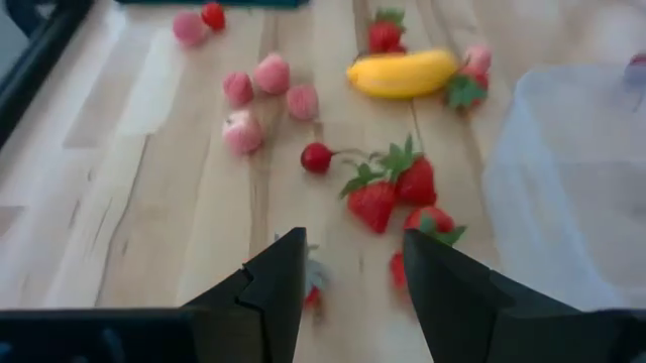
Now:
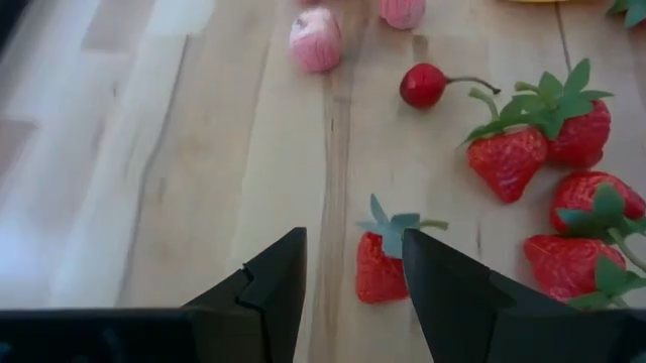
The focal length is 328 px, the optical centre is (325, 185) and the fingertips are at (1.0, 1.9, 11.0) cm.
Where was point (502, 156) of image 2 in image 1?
[364, 201]
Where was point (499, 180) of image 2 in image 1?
[367, 218]
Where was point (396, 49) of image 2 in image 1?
[301, 133]
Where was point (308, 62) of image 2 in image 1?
[236, 147]
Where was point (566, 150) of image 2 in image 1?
[407, 193]
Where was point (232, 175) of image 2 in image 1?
[181, 233]
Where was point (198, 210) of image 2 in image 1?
[154, 260]
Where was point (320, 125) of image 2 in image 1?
[247, 191]
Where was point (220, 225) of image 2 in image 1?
[171, 269]
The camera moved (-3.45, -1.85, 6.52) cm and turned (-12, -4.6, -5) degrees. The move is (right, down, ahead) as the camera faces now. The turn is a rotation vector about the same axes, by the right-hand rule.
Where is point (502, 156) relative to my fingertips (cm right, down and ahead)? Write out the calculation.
In image 1: (364, 201)
Lens distortion: small
Without the rotation = (364, 201) rotated by (12, 4.6, 5) degrees = (393, 136)
Disparity in x = 393 − 502 = -109 px
Pixels from centre = 393 − 325 = 68 px
Depth = (focal length × move right − pixels from centre × move ahead) ÷ disparity = (328 × (-3.45) − 68 × 6.52) ÷ (-109) = (-1131.6 − 443.36) ÷ (-109) = -1574.96 ÷ (-109) = 14.4 cm
Right of the camera = (x − centre x) × depth ÷ focal length = (502 − 325) × 14.4 ÷ 328 = 7.8 cm
Down from the camera = (y − centre y) × depth ÷ focal length = (156 − 185) × 14.4 ÷ 328 = -1.3 cm
From the fingertips = (right, down, depth) − fingertips = (7.8, -1.3, 14.4) − (1.0, 1.9, 11.0) = (6.8, -3.2, 3.4) cm
Is that point where the fingertips would close? no
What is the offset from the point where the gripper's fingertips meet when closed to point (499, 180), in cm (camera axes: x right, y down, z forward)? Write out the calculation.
In image 1: (367, 218)
Lens distortion: small
Without the rotation = (367, 218) rotated by (12, 4.6, 5) degrees = (394, 154)
Disparity in x = 394 − 499 = -105 px
Pixels from centre = 394 − 325 = 69 px
Depth = (focal length × move right − pixels from centre × move ahead) ÷ disparity = (328 × (-3.45) − 69 × 6.52) ÷ (-105) = (-1131.6 − 449.88) ÷ (-105) = -1581.48 ÷ (-105) = 15.1 cm
Right of the camera = (x − centre x) × depth ÷ focal length = (499 − 325) × 15.1 ÷ 328 = 8.0 cm
Down from the camera = (y − centre y) × depth ÷ focal length = (180 − 185) × 15.1 ÷ 328 = -0.2 cm
From the fingertips = (right, down, depth) − fingertips = (8.0, -0.2, 15.1) − (1.0, 1.9, 11.0) = (7.0, -2.1, 4.1) cm
Is that point where the fingertips would close? no
